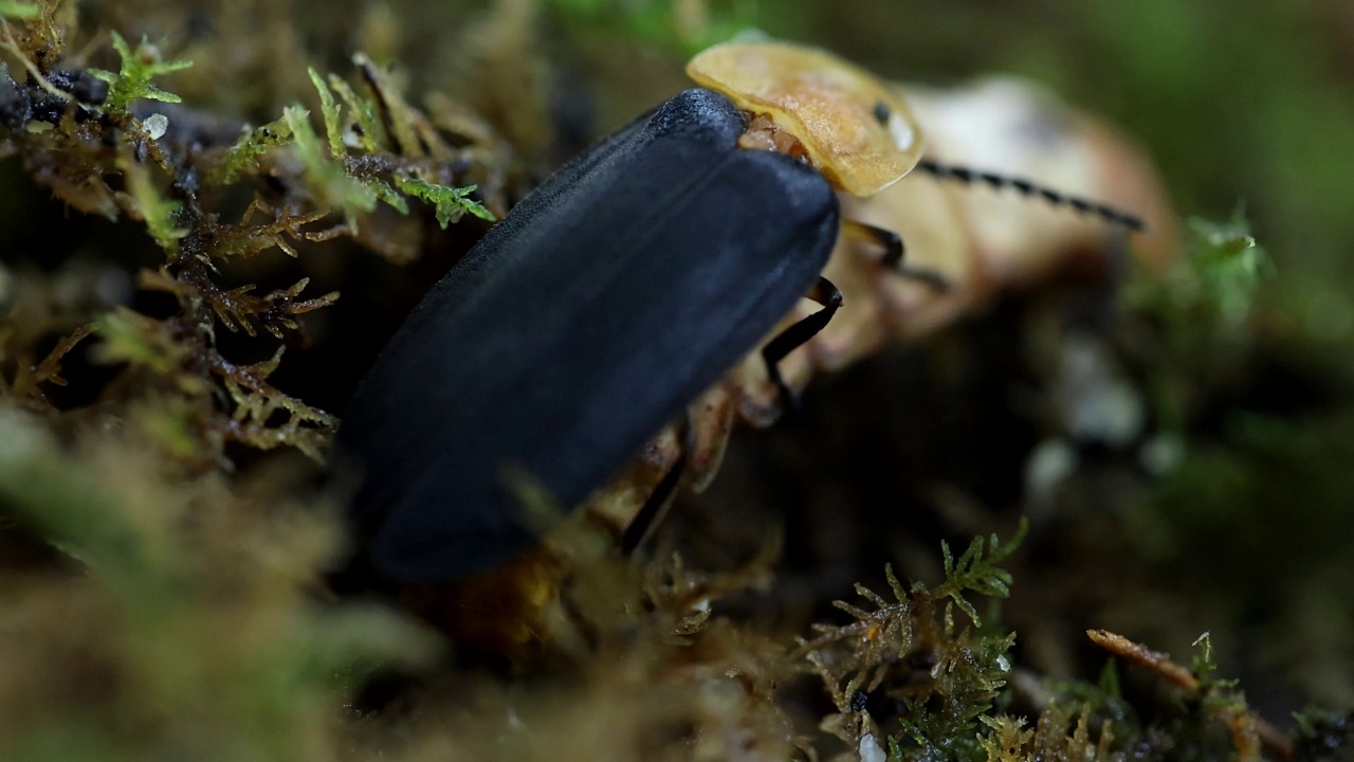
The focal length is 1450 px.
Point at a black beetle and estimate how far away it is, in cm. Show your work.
Position in the image: (619, 304)
Edges: (359, 531), (875, 80)
Apparent span = sqrt((875 - 359)**2 + (531 - 80)**2) = 685 px
True span ~ 1.4 cm
Distance = focal length * true span / apparent span = 1450 * 1.4 / 685 = 3.0 cm
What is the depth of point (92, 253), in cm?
3.4
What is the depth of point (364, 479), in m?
0.03
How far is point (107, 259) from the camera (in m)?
0.03
